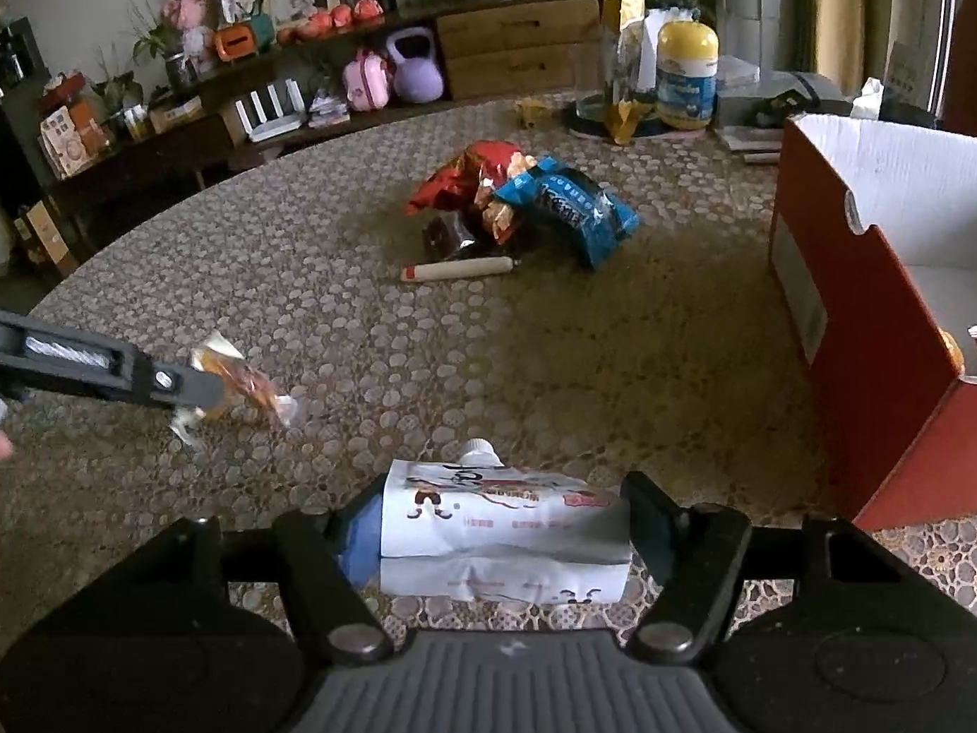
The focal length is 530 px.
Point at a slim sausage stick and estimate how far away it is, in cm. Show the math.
Pixel: (456, 270)
Endpoints: (401, 276), (515, 264)
Span in pixels = √((515 − 401)² + (276 − 264)²) = 115 px
True span ≈ 7.9 cm
Distance from the camera = focal length × true span / span in pixels = 530 × 7.9 / 115 = 36.4 cm
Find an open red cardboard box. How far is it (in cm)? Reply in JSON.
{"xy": [870, 337], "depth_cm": 18.0}
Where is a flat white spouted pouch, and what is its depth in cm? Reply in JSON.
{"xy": [500, 510], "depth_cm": 12.0}
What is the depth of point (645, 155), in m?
0.456
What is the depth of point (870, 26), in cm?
101.7
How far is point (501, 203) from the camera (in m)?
0.357
